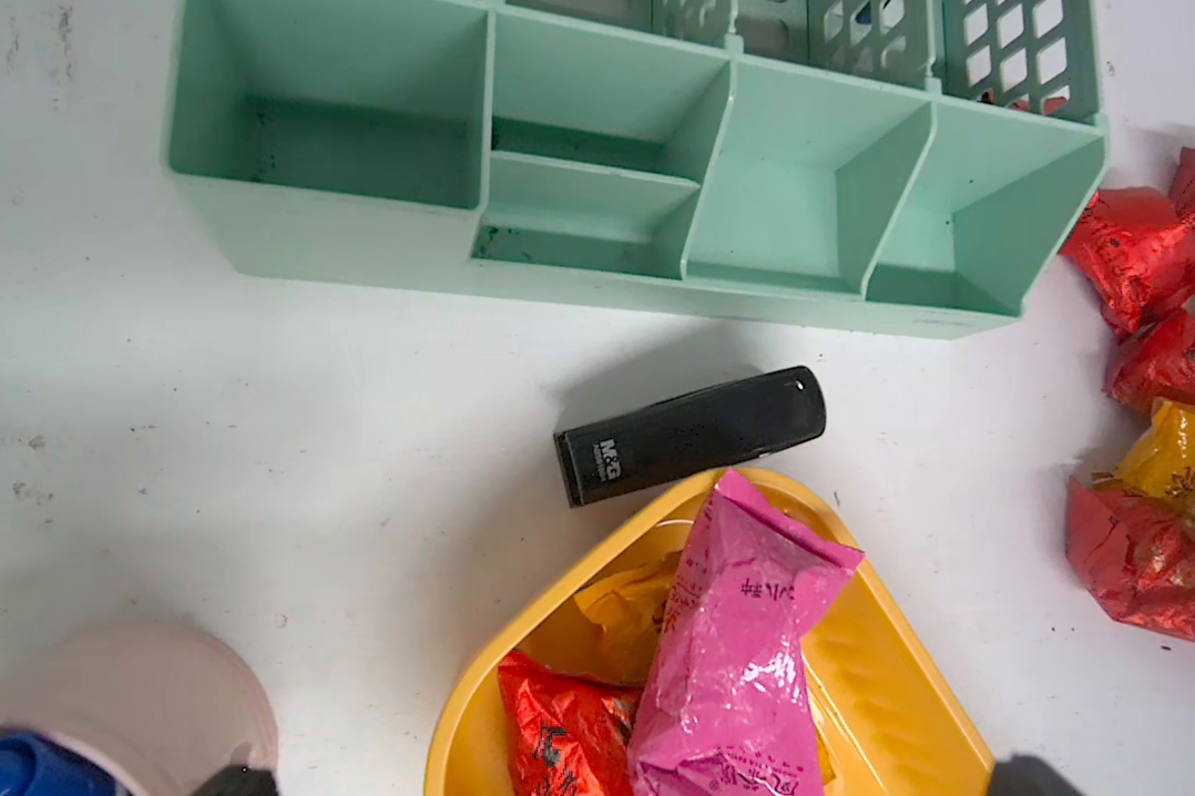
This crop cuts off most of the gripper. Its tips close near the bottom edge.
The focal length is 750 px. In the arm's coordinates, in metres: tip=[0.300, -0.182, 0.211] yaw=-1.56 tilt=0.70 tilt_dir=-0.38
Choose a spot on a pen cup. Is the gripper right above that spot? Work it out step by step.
Pen cup: pixel (165, 735)
Where the gripper would land: (496, 631)
Error right in the image ≈ -0.081 m
Error up in the image ≈ -0.014 m
Image right, in the arm's axes = (cos(yaw), sin(yaw)) = (cos(-1.56), sin(-1.56)) = (0.011, -1.000)
Image up, in the arm's axes = (-sin(yaw), cos(yaw)) = (1.000, 0.011)
Move = error right × image right + error up × image up = -0.081 × (0.011, -1.000) + (-0.014) × (1.000, 0.011) = (-0.015, 0.081) m
New position = tip + move = (0.300, -0.182) + (-0.015, 0.081) = (0.285, -0.101) m
Length of the move = √((-0.015)² + 0.081²) = 0.082 m
Lined up (within 0.02 m)? 0.082 ≥ 0.02, so no
